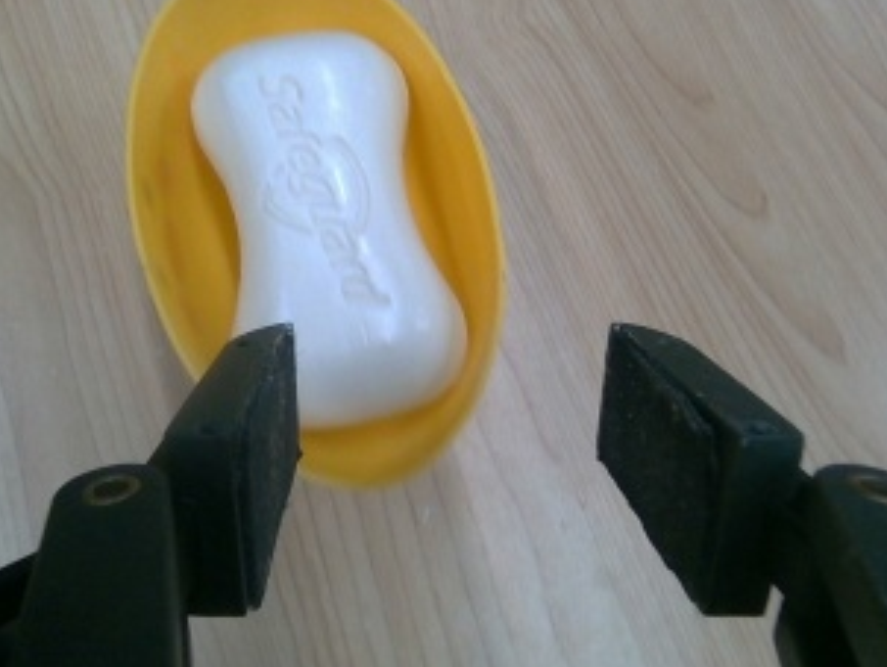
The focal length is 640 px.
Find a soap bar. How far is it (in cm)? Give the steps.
Location: (321, 195)
Edge pixels: (277, 39), (371, 418)
Size in the image = sqrt((371 - 277)**2 + (418 - 39)**2) = 390 px
Real size ~ 8.6 cm
Distance from the camera = focal length * real size / size in the image = 640 * 8.6 / 390 = 14.1 cm
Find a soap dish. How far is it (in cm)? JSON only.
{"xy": [163, 180], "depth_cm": 14.4}
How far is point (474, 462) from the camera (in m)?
0.176
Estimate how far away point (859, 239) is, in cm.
19.8
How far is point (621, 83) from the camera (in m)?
0.208
